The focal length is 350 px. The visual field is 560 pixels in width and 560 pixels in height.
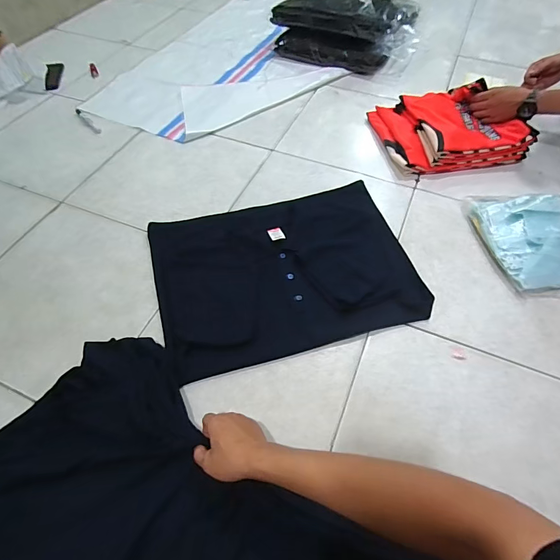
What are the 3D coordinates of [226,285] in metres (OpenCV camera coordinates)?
(-0.110, 0.011, 0.722)

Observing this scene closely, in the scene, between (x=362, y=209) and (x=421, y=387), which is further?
(x=362, y=209)

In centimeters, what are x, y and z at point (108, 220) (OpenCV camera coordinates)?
(-40.0, -14.0, 82.5)

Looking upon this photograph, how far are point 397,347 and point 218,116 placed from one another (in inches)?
31.93

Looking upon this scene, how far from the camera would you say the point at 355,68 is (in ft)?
3.790

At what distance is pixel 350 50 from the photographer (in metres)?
1.154

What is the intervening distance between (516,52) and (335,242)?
7.446 ft

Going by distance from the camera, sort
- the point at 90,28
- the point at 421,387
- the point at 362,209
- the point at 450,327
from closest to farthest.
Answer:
the point at 421,387
the point at 450,327
the point at 362,209
the point at 90,28

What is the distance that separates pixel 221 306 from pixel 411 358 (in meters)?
0.370

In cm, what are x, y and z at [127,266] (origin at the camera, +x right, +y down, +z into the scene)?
(-32.7, -3.0, 75.6)

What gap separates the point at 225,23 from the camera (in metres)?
1.365

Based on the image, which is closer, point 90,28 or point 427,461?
point 427,461

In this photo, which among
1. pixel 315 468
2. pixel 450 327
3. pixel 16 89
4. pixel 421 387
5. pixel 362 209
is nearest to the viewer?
pixel 315 468

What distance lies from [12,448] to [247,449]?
0.339 m

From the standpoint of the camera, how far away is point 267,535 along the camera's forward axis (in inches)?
18.90

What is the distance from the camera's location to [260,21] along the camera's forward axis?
130.8cm

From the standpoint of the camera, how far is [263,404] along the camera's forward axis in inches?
23.60

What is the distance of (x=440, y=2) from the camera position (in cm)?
172.3

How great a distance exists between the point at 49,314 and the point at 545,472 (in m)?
0.894

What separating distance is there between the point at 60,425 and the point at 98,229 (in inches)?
17.94

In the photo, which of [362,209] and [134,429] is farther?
[362,209]

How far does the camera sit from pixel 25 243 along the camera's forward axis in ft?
2.616

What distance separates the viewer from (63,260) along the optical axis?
2.482 feet
